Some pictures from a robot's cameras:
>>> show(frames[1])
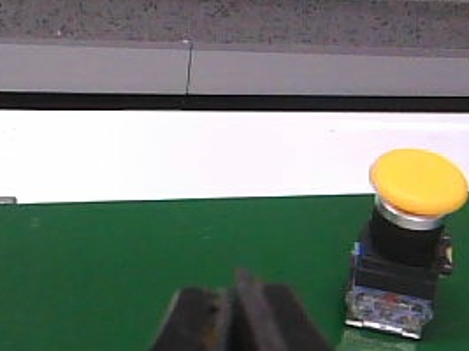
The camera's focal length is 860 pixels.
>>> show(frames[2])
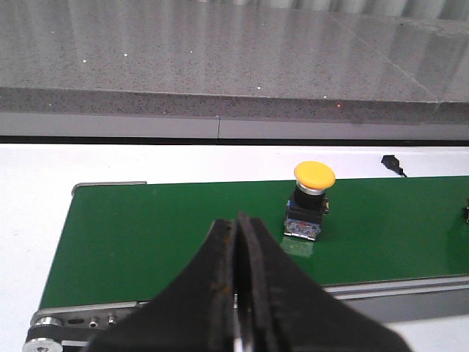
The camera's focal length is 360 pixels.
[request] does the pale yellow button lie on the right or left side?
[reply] right
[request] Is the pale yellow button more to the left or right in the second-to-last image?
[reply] right
